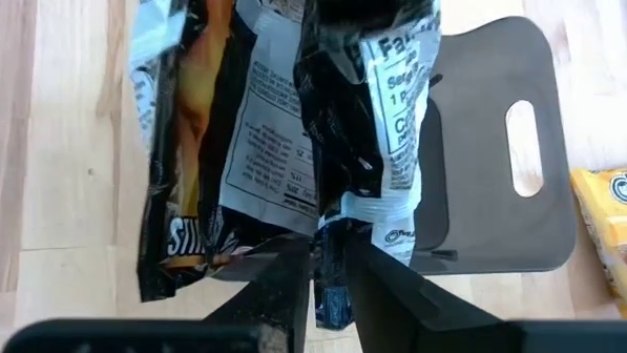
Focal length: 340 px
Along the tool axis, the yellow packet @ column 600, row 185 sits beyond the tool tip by 15cm.
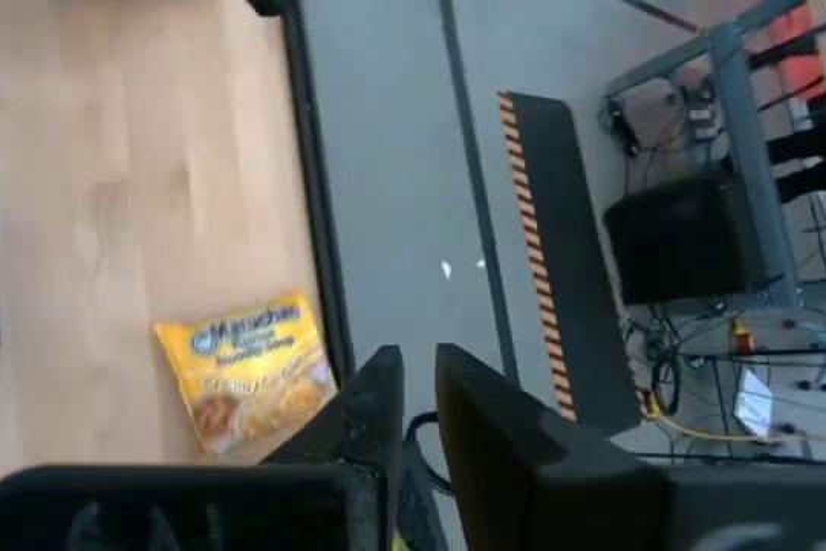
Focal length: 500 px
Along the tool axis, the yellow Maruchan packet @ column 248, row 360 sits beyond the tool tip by 26cm.
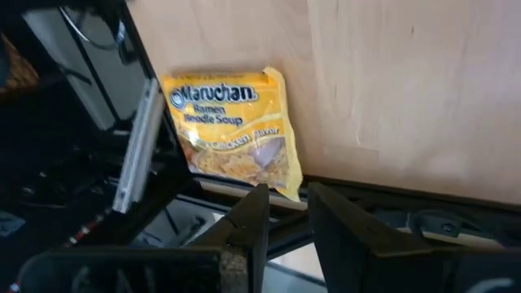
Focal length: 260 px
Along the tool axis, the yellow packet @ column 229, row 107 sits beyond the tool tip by 13cm.
